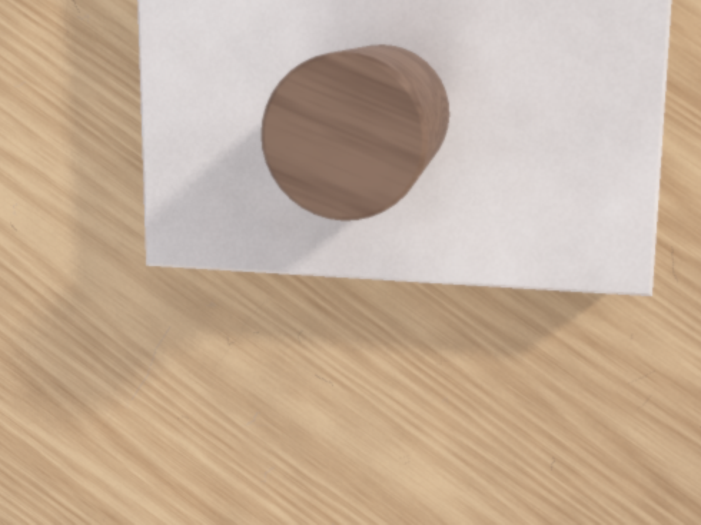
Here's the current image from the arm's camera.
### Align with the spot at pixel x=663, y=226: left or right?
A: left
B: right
B

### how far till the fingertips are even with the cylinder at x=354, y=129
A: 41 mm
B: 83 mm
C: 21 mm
B

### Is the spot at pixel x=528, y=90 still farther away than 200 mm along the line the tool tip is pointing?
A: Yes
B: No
B

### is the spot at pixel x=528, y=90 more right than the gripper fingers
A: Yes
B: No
A

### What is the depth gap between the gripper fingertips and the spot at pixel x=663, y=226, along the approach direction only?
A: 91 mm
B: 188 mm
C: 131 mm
C

